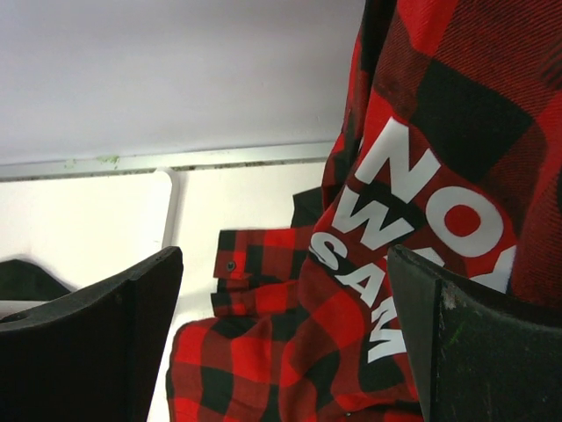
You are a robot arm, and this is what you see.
Looking at this photo, what's the depth of point (527, 369)?
That's 63 millimeters.
What's the range from the camera to point (169, 168)?
I'd estimate 462 millimeters.
Report the depth value at point (280, 195).
That's 441 millimeters.
depth check: point (162, 347) vs point (289, 253), which is farther
That's point (289, 253).
What's the z-distance of point (227, 156) from the camera?
Estimated at 475 millimeters.
depth from camera for point (519, 331)
About 65 millimeters.
Measure point (169, 168) to point (162, 347), straight line.
I'd say 372 millimeters.
How far is point (527, 369) away from point (519, 331)?
About 7 millimeters.
